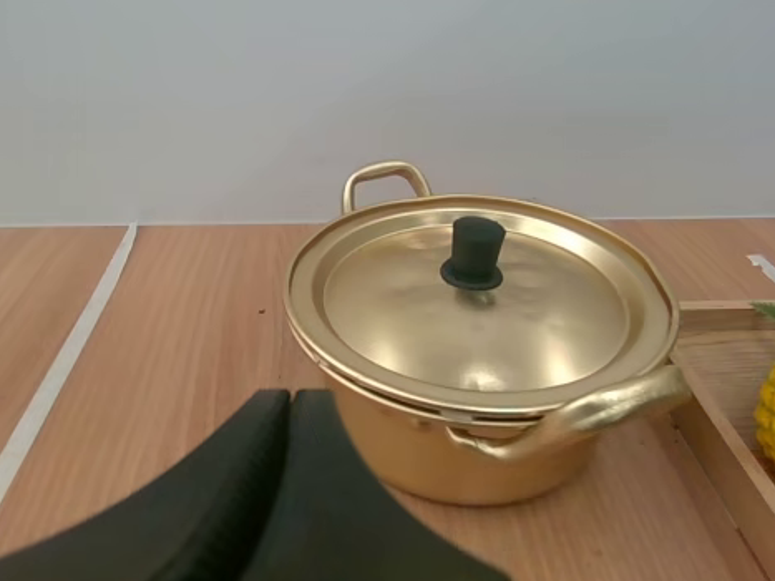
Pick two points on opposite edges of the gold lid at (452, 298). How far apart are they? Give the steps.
Real size ~ 16.5 cm
Edge pixels: (300, 252), (661, 362)
Apparent size = sqrt((661 - 300)**2 + (362 - 252)**2) = 377 px
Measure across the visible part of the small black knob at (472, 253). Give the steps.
Real size ~ 3.2 cm
Edge pixels: (470, 289), (475, 217)
Apparent size = sqrt((475 - 470)**2 + (289 - 217)**2) = 72 px
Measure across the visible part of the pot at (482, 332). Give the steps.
Real size ~ 18.7 cm
Edge pixels: (376, 165), (579, 468)
Apparent size = sqrt((579 - 376)**2 + (468 - 165)**2) = 365 px
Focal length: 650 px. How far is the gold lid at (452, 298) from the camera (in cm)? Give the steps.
Depth = focal length * real size / apparent size = 650 * 16.5 / 377 = 28.4 cm
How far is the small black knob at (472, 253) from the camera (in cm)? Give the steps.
Depth = focal length * real size / apparent size = 650 * 3.2 / 72 = 28.9 cm
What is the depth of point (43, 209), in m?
0.49
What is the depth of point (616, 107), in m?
0.46
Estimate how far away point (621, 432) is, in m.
0.31
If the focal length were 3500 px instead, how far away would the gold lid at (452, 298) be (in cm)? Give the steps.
Depth = focal length * real size / apparent size = 3500 * 16.5 / 377 = 153.2 cm
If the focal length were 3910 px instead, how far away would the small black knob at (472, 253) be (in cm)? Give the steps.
Depth = focal length * real size / apparent size = 3910 * 3.2 / 72 = 173.8 cm
